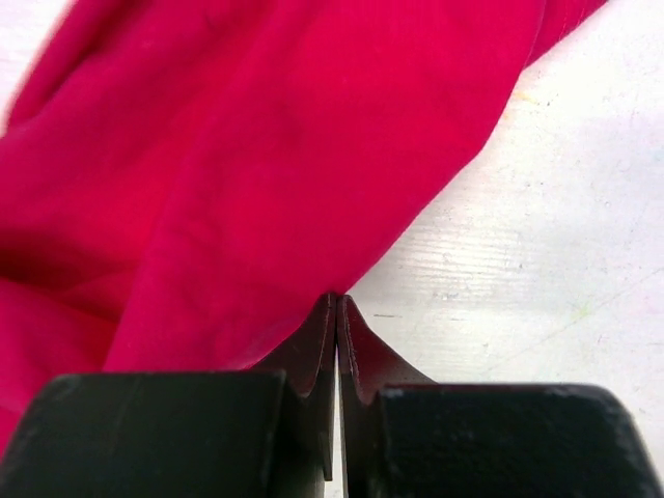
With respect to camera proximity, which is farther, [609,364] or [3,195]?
[609,364]

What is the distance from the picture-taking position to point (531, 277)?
186mm

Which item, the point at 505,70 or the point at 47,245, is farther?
the point at 47,245

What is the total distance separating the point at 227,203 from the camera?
164 mm

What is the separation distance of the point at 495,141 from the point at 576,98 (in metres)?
0.035

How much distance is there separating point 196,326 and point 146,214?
0.172 ft

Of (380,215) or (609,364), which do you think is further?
(609,364)

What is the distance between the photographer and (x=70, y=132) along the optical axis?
0.155 metres

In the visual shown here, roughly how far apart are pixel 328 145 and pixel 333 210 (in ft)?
0.081

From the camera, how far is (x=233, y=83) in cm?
15.4

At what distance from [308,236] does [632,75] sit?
14.3 cm

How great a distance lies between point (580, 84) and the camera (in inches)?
6.35

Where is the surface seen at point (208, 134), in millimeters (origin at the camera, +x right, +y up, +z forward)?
(-52, 47, 159)

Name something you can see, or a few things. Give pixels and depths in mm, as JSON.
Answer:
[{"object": "shirt", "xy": [259, 156], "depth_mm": 159}]

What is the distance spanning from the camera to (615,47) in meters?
0.157

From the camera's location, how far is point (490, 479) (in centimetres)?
2.9

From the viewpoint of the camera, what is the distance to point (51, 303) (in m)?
0.167

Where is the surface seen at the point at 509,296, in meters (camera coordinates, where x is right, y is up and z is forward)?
(0.079, -0.019, 0.189)
